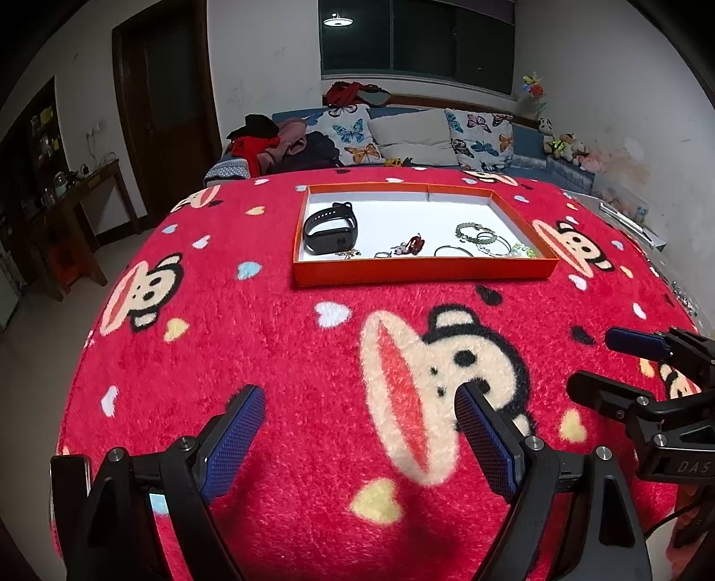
### What's the distance to the surface at 331,455 from the camera position, in meters? Leave out the unit.
0.157

### In this picture, how far from the camera is the surface at 323,498, in meters? Leave out the unit.
0.137

### please estimate depth for the surface at 204,399
Use meters. Leave out the unit.
0.179

### Find the distance between the surface at 147,184 and the surface at 473,493. Use meters. Leave out the unit.
2.729

### I'd like the distance from the camera to the surface at 519,319. Use meters. Leave out the unit.
0.234

### What's the range from the camera to the surface at 195,288, in meters? Leave out the unit.
0.269

### Out of the surface at 473,493 and the surface at 147,184, which one is the farther away?
surface at 147,184

### How far from the surface at 323,498 is the surface at 195,288, in meters? Leave out the unit.
0.250

